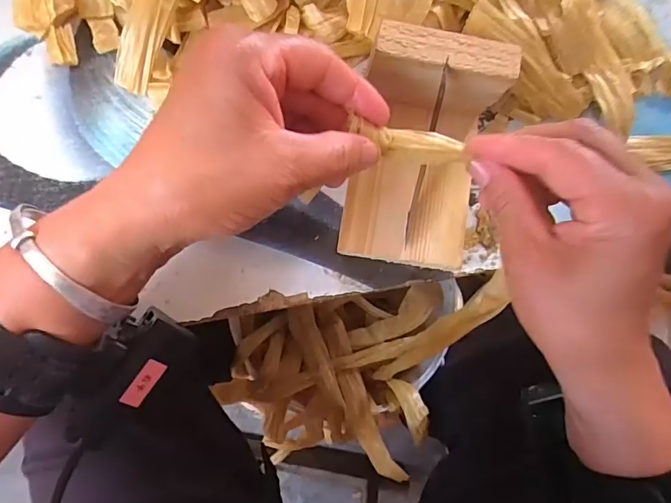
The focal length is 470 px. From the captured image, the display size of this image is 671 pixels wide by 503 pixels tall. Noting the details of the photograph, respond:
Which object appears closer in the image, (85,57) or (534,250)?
(534,250)

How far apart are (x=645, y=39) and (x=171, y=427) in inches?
16.62

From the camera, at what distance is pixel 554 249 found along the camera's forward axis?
0.652ft

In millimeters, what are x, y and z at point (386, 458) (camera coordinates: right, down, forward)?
(52, 212, 479)

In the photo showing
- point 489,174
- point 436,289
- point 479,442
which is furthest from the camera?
point 436,289

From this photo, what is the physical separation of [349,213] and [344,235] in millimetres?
13

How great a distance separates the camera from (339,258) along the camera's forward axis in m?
0.282

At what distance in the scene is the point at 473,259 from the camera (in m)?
0.286

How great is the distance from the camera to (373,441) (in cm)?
49.2

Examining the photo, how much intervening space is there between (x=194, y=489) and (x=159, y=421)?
0.059m

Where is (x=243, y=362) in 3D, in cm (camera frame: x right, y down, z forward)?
(-9.8, 11.8, 50.0)

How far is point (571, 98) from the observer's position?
0.951ft

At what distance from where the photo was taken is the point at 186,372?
363 millimetres

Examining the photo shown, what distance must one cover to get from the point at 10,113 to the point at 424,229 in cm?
25.6

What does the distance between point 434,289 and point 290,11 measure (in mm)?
365

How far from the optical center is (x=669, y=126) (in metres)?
0.303

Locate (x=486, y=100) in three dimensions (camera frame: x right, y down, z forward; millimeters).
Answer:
(85, -85, 265)

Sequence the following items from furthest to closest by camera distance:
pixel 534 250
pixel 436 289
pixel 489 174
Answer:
1. pixel 436 289
2. pixel 489 174
3. pixel 534 250

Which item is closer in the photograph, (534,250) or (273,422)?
(534,250)

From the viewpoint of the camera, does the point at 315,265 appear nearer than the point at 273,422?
Yes

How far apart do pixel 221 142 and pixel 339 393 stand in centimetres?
36.9

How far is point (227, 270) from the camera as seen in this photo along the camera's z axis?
0.278 m

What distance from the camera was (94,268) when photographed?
0.176m
